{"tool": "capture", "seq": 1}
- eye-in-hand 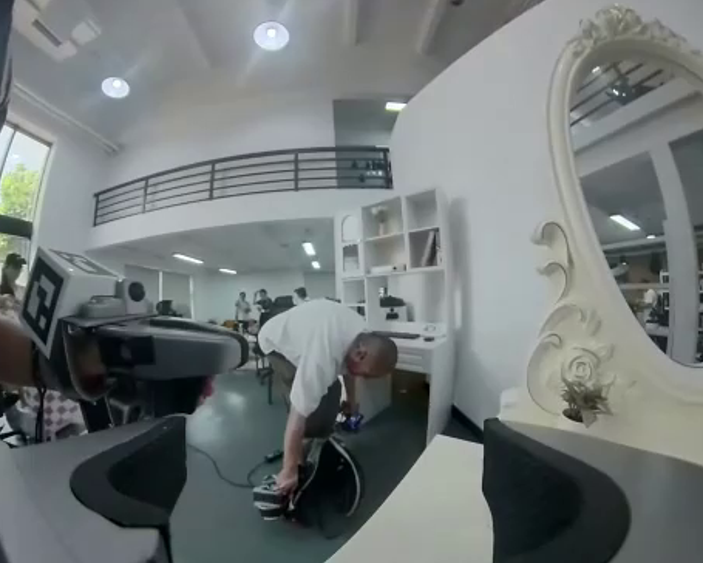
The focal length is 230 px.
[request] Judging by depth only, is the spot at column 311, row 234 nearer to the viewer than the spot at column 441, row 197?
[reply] No.
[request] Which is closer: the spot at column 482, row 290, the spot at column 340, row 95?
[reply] spot at column 482, row 290
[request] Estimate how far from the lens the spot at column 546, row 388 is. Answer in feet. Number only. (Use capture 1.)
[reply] 1.0
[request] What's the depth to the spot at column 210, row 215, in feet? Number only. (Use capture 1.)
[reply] 10.6
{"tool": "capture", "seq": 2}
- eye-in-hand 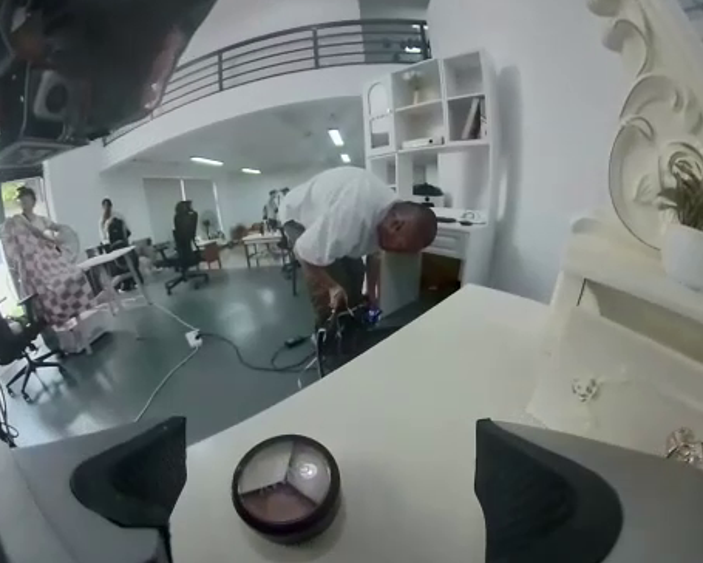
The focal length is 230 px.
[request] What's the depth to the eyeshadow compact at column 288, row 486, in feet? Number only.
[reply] 0.3
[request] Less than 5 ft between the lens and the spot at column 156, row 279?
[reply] No.
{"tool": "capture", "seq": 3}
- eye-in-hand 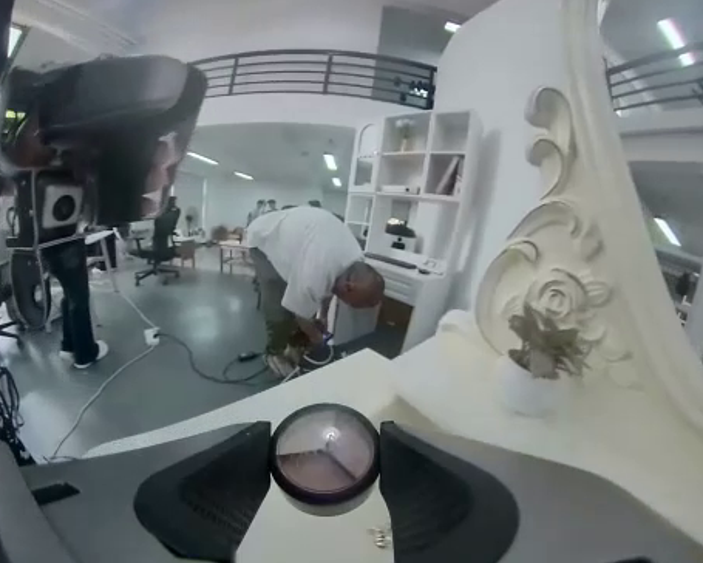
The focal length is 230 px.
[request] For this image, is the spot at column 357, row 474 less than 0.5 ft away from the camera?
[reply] Yes.
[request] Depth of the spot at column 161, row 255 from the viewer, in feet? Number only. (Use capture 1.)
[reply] 13.4
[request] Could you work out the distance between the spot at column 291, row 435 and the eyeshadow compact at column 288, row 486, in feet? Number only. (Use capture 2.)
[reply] 0.1
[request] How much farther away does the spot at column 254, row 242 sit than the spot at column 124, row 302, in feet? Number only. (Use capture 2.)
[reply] 4.4
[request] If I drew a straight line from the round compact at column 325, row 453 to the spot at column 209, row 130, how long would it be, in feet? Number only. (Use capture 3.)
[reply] 14.2
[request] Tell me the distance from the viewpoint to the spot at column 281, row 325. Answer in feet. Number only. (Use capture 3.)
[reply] 4.3
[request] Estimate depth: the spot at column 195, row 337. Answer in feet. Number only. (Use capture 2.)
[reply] 5.2
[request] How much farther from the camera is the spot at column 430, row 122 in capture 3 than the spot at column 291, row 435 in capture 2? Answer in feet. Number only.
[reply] 4.5
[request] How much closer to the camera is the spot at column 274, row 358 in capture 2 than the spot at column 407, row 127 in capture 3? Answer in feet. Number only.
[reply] 0.8
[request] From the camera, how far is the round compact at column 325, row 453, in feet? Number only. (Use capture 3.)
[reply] 0.3
